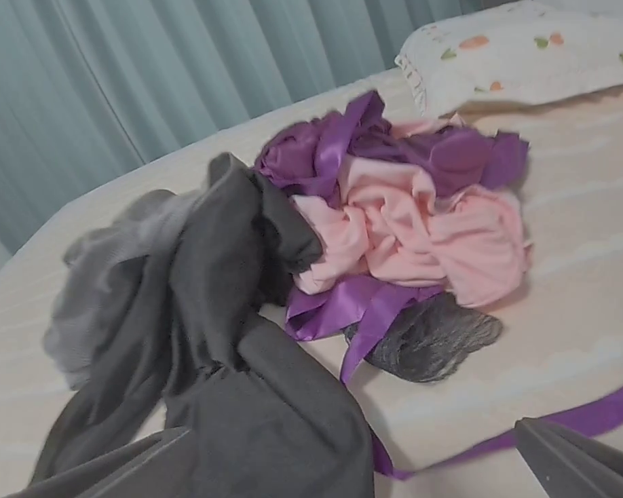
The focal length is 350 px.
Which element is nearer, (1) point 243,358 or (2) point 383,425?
(2) point 383,425

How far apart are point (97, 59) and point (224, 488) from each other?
177.7cm

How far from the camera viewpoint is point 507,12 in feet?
2.247

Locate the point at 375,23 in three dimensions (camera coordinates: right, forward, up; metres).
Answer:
(0.228, 1.185, 0.859)

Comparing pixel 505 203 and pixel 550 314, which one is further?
pixel 505 203

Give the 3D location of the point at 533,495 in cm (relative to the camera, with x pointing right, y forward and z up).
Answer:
(9.6, 11.7, -11.0)

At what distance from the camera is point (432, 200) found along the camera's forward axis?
23.0cm

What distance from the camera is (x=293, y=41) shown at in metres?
1.244

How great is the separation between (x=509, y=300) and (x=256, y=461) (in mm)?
185

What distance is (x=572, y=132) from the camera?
1.083 ft

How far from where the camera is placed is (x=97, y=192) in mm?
1305

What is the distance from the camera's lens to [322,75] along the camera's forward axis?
4.292 ft

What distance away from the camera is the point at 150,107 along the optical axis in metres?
1.461

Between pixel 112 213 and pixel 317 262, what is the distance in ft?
2.643

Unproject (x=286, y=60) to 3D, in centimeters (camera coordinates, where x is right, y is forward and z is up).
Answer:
(-10.8, 129.0, 73.7)

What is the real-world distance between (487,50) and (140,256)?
50.9 cm

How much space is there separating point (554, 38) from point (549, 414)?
507mm

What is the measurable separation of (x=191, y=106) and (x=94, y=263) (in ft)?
4.421

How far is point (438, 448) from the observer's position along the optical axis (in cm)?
15.5

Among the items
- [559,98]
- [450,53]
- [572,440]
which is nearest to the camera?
[572,440]

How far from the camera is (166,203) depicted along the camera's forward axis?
1.120ft

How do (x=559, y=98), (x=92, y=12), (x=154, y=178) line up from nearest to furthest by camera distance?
(x=559, y=98) → (x=154, y=178) → (x=92, y=12)
